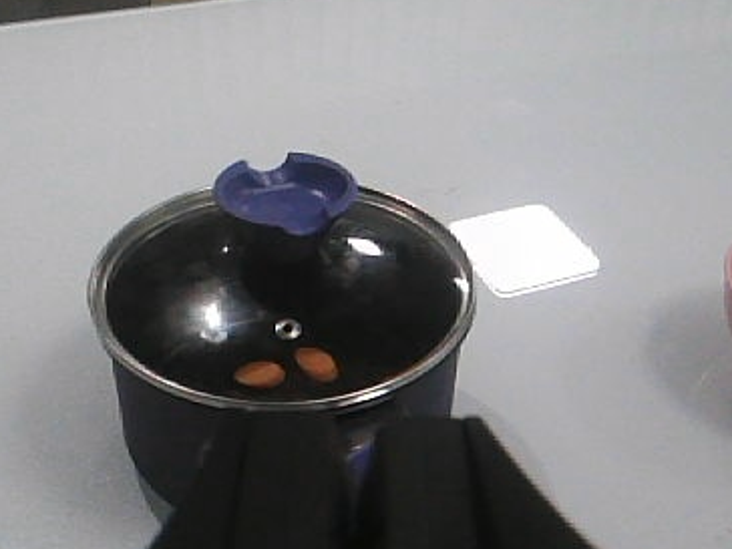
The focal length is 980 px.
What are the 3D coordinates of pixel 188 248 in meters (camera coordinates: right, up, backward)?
(-0.083, 0.012, -0.459)

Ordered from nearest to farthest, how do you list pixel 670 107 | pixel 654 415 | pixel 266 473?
pixel 266 473
pixel 654 415
pixel 670 107

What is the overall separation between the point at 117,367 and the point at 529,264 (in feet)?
0.955

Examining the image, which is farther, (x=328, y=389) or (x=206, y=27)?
(x=206, y=27)

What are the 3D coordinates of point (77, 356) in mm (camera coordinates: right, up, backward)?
(-155, -44, -531)

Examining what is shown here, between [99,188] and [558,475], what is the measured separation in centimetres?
37.2

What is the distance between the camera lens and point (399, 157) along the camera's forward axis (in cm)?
71.8

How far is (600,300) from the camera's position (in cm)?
58.4

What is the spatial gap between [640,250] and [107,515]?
1.192 feet

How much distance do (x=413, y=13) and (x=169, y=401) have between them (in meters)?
0.640

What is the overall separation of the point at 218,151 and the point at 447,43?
277 mm

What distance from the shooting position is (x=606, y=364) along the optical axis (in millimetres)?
538

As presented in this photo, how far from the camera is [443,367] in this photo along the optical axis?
413mm

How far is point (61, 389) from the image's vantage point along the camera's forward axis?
511 mm

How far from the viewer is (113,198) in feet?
2.176

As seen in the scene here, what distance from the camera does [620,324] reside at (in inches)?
22.27

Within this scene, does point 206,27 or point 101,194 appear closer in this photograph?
point 101,194

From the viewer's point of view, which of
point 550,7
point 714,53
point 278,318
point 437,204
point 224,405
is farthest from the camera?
point 550,7

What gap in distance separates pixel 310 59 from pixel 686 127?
31.8 centimetres

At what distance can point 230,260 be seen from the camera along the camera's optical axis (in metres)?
0.446

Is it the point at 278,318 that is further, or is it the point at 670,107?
the point at 670,107

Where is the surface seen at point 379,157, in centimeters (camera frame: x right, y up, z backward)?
(1.0, 8.5, -71.7)

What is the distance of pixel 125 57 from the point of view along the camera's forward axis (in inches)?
33.19
